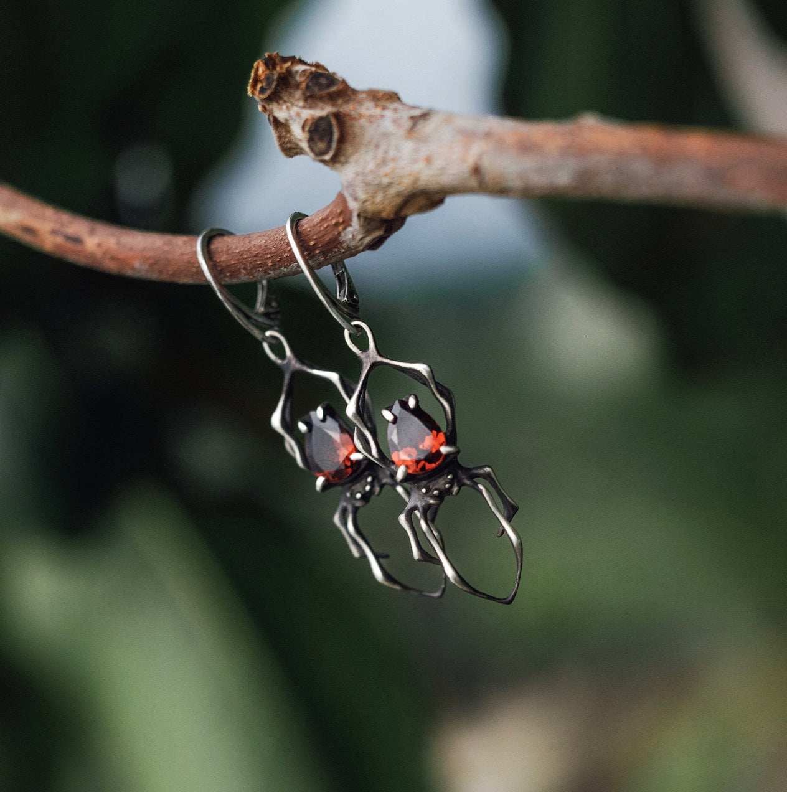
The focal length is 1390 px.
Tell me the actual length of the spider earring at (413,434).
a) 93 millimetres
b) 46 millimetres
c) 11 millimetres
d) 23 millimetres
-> b
